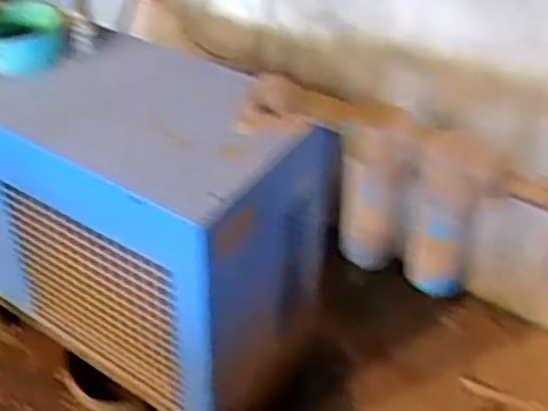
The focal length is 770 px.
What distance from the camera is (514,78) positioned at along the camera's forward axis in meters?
1.58

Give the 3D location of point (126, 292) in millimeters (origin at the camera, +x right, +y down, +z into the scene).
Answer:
(-267, 158, 1374)

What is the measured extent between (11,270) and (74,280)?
0.695 feet

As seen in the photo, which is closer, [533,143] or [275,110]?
[275,110]

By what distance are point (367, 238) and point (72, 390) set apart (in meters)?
0.77

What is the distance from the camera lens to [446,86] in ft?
5.38

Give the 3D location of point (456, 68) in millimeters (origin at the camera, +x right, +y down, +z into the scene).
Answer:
(354, -272, 1617)

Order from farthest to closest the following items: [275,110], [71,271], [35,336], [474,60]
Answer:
[35,336] → [474,60] → [71,271] → [275,110]

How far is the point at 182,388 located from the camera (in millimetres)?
1392

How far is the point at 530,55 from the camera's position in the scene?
1543 millimetres

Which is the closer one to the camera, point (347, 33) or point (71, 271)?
point (71, 271)

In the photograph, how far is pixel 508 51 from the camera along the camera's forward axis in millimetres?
1562

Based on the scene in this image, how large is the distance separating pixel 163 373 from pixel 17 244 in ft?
1.29

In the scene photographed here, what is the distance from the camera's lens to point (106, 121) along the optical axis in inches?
58.38

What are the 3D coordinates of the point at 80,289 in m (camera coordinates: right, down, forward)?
(-0.375, 0.163, 1.464)

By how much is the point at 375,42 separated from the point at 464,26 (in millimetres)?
197

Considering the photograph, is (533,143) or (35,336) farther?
(35,336)

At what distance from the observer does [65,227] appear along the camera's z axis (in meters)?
1.36

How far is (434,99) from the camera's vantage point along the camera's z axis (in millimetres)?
1662

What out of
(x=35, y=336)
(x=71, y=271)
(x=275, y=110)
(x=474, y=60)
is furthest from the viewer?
(x=35, y=336)

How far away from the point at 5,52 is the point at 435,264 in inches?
33.82

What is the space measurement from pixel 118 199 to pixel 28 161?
8.10 inches

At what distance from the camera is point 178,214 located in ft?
3.79
